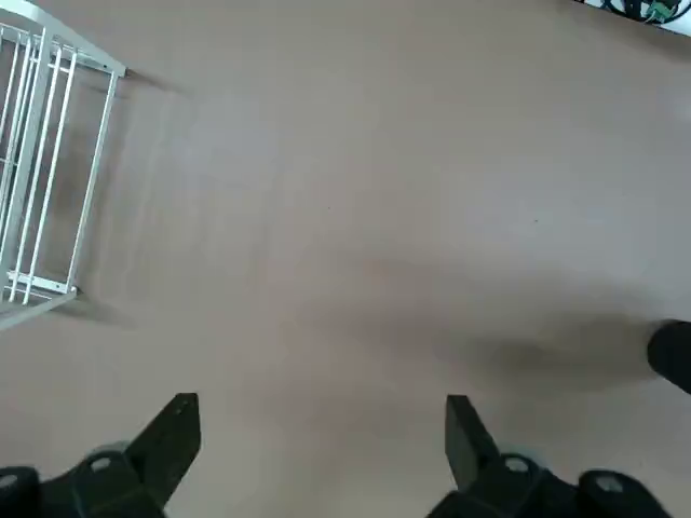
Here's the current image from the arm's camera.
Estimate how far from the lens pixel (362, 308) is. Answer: ~607 millimeters
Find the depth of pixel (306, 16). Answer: ~543 millimeters
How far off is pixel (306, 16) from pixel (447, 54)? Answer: ~195 millimeters
